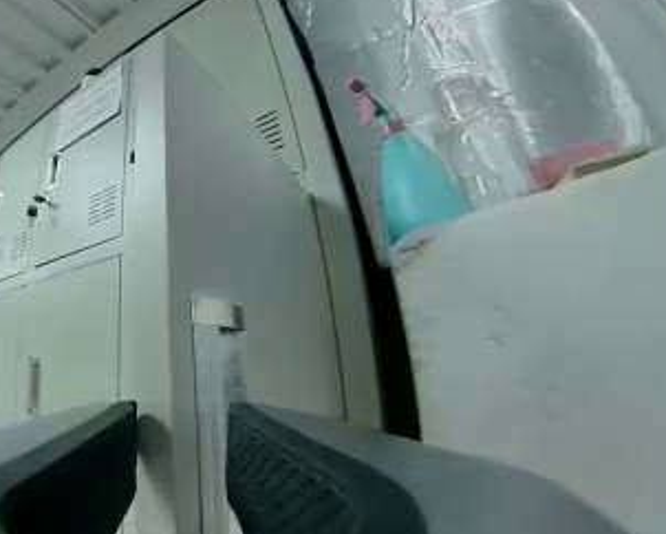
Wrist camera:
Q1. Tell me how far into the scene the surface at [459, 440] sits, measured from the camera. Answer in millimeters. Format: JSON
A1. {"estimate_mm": 251}

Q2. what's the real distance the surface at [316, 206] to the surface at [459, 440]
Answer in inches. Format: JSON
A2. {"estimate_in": 9.9}

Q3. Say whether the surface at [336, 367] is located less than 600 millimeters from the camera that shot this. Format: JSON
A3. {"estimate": true}

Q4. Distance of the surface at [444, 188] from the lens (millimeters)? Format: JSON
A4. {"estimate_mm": 346}

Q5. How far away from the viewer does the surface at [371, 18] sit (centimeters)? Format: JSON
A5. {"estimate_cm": 49.8}

